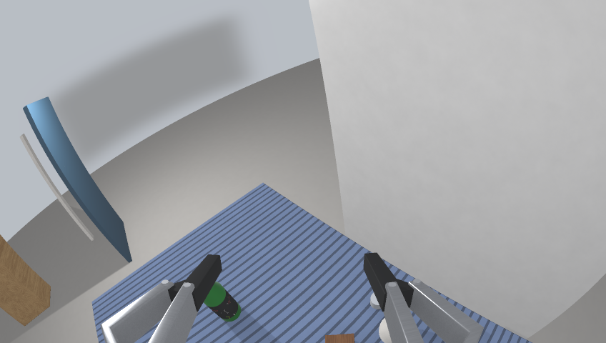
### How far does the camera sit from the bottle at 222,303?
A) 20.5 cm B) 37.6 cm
B

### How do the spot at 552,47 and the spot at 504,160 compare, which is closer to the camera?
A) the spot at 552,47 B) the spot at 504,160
A

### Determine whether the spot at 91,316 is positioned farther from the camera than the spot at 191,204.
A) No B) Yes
A

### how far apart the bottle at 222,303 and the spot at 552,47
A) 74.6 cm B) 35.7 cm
A

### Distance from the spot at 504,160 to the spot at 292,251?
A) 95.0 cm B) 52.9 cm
B

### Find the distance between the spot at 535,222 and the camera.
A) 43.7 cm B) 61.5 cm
A

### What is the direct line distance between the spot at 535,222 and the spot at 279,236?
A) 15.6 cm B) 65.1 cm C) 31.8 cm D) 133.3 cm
B

